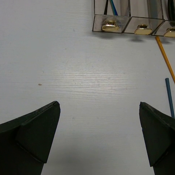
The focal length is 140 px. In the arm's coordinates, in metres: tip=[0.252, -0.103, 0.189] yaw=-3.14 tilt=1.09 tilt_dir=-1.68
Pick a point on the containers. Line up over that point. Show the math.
Containers: pixel (130, 24)
Spot straight below the gripper: (85, 111)
Gap right in the image: about 0.092 m
Gap up in the image: about 0.198 m
Image right, in the arm's axes = (cos(yaw), sin(yaw)) = (cos(-3.14), sin(-3.14)) = (-1.000, -0.002)
Image up, in the arm's axes = (-sin(yaw), cos(yaw)) = (0.002, -1.000)
Move = gap right * image right + gap up * image up = 0.092 * (-1.000, -0.002) + 0.198 * (0.002, -1.000) = (-0.092, -0.198) m
Goal = tip + move = (0.252, -0.103) + (-0.092, -0.198) = (0.160, -0.301) m
Length of the move = sqrt((-0.092)^2 + (-0.198)^2) = 0.218 m
Lined up before moving (within 0.02 m)? 0.218 >= 0.02, so no
